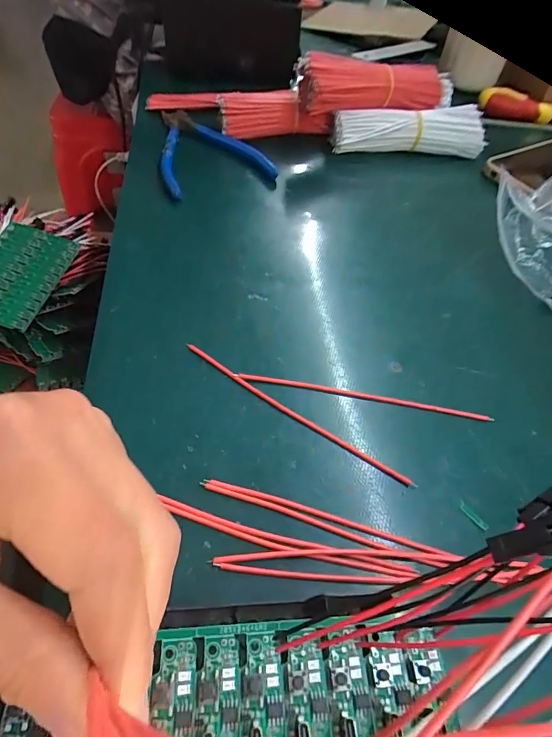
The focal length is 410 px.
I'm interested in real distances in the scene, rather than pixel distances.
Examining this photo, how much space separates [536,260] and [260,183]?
0.23 m

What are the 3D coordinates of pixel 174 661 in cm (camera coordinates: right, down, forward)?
(-3.3, 9.6, 13.5)

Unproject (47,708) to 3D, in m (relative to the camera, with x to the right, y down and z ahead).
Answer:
(-0.051, 0.076, 0.091)

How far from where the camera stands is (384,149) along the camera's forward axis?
39.9 centimetres

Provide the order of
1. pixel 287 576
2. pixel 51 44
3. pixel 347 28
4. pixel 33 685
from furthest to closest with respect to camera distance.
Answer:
1. pixel 51 44
2. pixel 347 28
3. pixel 287 576
4. pixel 33 685

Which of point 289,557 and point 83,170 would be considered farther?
point 83,170

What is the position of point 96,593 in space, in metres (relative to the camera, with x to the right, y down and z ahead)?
(-0.039, 0.049, 0.090)

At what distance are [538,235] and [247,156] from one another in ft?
0.83

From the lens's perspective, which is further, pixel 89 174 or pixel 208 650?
pixel 89 174

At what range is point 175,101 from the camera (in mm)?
425

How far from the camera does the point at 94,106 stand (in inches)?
44.83

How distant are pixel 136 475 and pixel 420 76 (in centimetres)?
45.3

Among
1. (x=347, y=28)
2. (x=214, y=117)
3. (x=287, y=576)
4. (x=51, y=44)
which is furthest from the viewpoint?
(x=51, y=44)

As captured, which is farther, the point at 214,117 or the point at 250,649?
the point at 214,117

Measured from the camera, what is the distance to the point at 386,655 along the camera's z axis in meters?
0.14

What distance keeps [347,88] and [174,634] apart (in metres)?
0.41

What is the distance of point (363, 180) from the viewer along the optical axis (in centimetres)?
42.4

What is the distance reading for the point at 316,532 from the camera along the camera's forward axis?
0.619 ft

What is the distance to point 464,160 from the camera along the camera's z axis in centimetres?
41.0

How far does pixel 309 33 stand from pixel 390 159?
1.201ft

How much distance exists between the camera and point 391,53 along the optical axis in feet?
1.49

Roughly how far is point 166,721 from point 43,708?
0.166 feet

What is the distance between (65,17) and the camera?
1.00 metres
